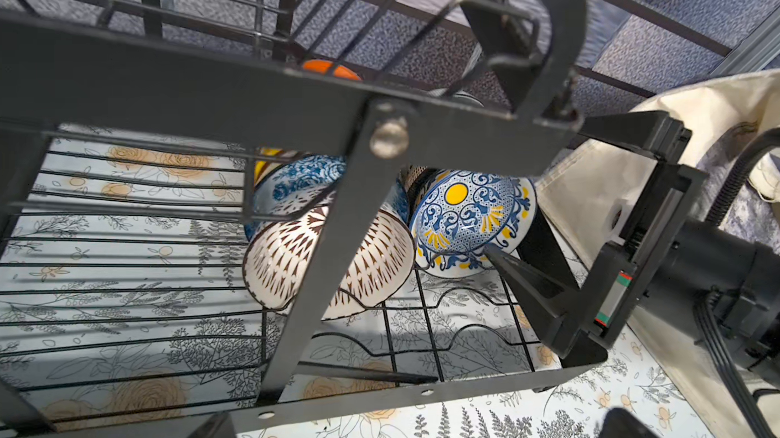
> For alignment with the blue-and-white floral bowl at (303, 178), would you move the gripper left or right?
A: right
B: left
B
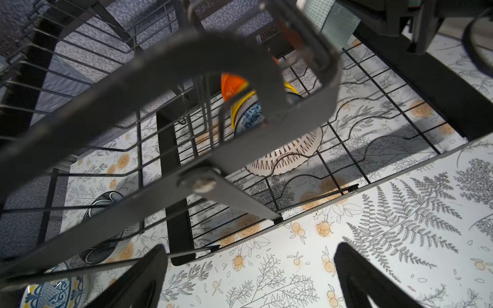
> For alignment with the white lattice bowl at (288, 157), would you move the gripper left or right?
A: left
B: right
B
